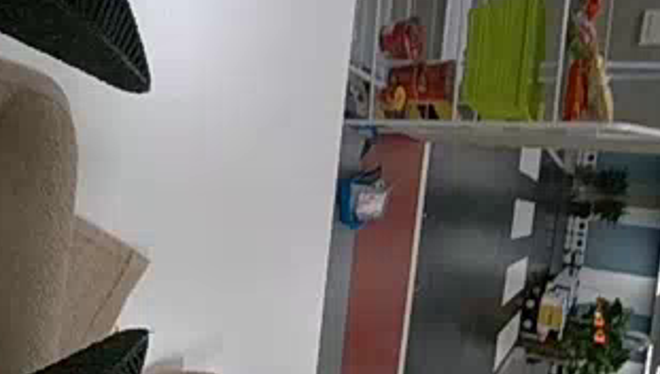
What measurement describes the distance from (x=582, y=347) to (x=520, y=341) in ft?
3.358

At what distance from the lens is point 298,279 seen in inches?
18.37

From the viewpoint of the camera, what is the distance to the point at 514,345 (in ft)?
24.912

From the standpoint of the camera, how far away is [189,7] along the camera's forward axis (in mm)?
325

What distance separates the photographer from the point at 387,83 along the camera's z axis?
1.563 meters

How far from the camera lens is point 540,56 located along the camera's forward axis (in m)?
1.403

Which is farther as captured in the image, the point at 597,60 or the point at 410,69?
the point at 410,69

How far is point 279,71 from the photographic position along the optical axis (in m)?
0.412

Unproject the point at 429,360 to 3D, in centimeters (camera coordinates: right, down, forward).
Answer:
(80.6, 139.8, 363.0)

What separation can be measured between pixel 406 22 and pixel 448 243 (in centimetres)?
264.1

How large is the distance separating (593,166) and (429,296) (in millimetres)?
10571

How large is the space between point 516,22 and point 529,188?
6.361m

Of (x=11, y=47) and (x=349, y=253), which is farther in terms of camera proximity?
(x=349, y=253)

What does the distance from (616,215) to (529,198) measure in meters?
6.191

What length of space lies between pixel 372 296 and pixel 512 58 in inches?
65.95

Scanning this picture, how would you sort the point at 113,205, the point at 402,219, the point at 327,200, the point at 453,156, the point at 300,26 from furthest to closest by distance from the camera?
the point at 453,156 → the point at 402,219 → the point at 327,200 → the point at 300,26 → the point at 113,205

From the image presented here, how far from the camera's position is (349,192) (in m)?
2.082

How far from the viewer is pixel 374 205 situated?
7.005 feet

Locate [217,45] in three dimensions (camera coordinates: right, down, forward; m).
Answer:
(-0.084, -0.106, 0.350)

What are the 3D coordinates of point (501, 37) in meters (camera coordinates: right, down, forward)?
(0.490, -0.425, 1.322)

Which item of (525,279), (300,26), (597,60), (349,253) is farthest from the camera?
(525,279)

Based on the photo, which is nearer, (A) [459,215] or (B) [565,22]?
(B) [565,22]

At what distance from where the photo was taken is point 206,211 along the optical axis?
356 millimetres
